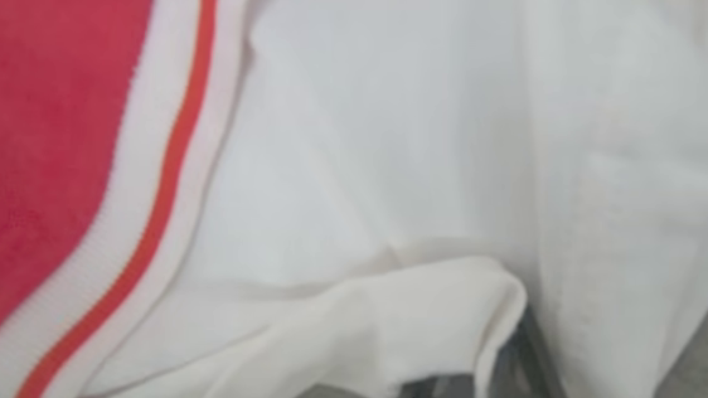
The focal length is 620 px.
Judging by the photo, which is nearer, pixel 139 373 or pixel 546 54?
pixel 546 54

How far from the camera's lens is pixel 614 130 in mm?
75

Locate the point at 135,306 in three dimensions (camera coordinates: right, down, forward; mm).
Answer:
(-38, 19, 120)

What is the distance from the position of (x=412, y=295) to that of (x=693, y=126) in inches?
1.74

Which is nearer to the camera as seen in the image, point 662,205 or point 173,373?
point 662,205

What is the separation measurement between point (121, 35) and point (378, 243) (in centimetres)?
5.4

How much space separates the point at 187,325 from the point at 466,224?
5.5 centimetres

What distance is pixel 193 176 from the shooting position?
0.360ft

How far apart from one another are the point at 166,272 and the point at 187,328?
10 mm

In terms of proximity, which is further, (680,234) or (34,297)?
(34,297)

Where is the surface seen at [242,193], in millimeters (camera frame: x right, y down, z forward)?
(-18, -1, 107)

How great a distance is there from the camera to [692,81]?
0.231 ft

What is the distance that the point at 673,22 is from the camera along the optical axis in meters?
0.070

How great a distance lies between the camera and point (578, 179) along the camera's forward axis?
0.079m

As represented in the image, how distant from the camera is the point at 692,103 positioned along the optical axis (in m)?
0.071

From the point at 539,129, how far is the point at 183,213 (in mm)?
63

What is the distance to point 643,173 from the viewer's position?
7.5cm

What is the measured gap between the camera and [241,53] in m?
0.101

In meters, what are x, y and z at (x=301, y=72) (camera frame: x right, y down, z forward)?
(-0.008, -0.019, 0.097)

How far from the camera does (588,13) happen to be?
0.247ft

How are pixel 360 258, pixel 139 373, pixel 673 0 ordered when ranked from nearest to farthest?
pixel 673 0 → pixel 360 258 → pixel 139 373

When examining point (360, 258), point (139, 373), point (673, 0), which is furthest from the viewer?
point (139, 373)

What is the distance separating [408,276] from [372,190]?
0.047 feet
